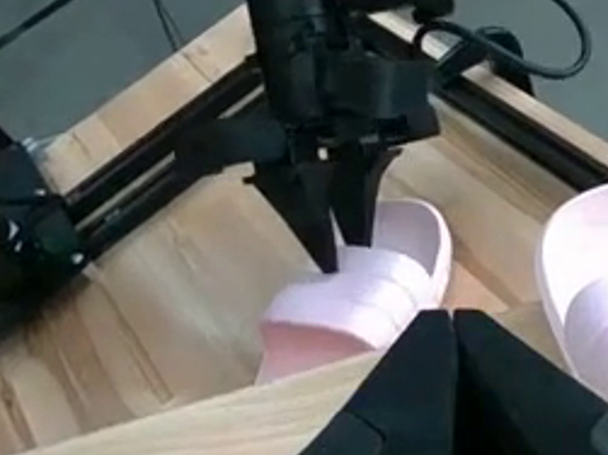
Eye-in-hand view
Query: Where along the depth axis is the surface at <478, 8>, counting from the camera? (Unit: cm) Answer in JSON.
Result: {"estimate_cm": 214.2}
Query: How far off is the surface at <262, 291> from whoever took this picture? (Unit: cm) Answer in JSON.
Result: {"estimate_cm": 61.4}
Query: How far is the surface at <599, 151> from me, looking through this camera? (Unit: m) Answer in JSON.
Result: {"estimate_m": 0.557}
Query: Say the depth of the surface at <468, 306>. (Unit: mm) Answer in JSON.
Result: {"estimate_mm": 531}
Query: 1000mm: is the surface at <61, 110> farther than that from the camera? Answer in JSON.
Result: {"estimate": true}
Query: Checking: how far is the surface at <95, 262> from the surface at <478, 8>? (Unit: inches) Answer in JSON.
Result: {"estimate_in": 67.3}
